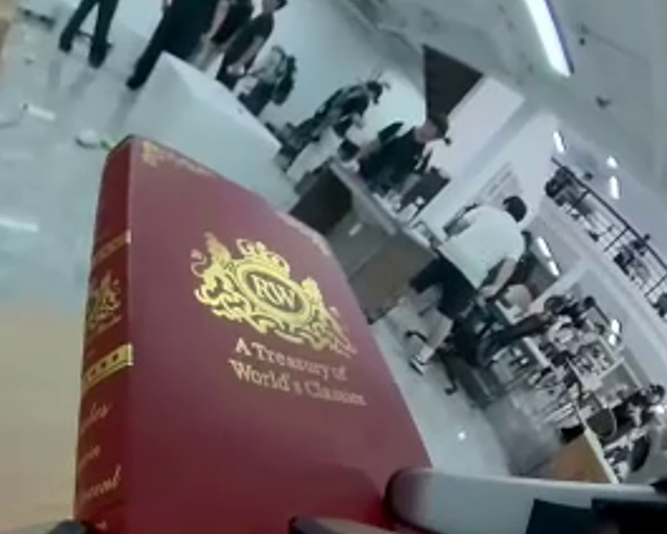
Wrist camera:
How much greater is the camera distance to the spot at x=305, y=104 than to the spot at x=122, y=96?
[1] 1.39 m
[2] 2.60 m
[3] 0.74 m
2
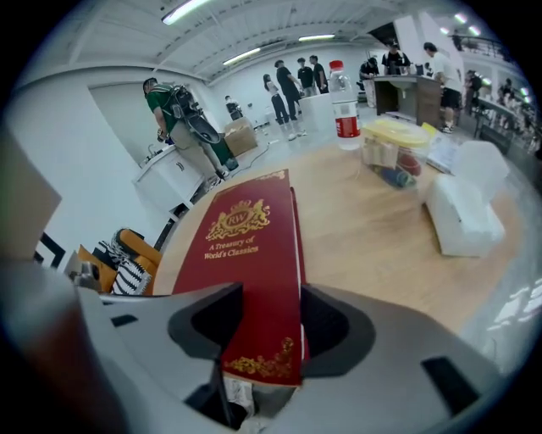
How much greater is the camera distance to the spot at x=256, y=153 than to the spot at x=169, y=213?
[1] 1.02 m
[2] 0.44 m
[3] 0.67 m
3
